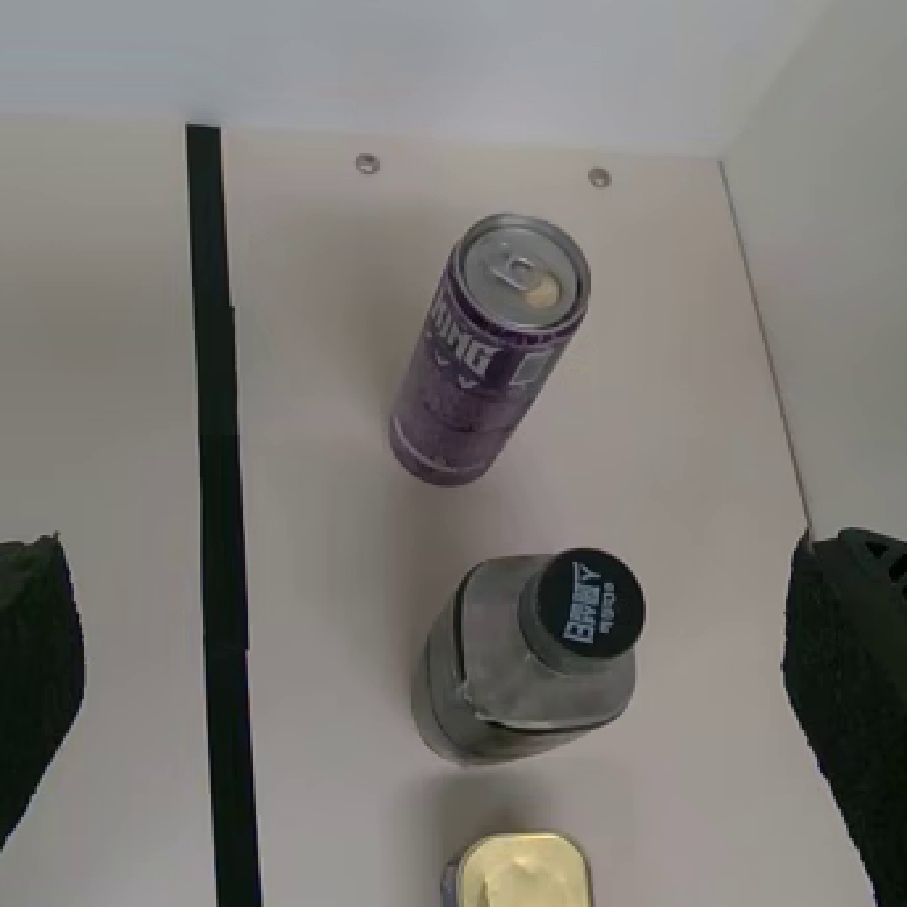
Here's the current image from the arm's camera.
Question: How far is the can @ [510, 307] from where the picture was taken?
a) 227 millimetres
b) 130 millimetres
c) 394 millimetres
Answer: c

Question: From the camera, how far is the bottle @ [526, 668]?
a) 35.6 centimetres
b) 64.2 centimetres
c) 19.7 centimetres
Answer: a

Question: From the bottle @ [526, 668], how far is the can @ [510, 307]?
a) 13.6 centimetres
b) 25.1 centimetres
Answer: a

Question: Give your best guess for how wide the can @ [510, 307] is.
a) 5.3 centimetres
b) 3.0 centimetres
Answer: a

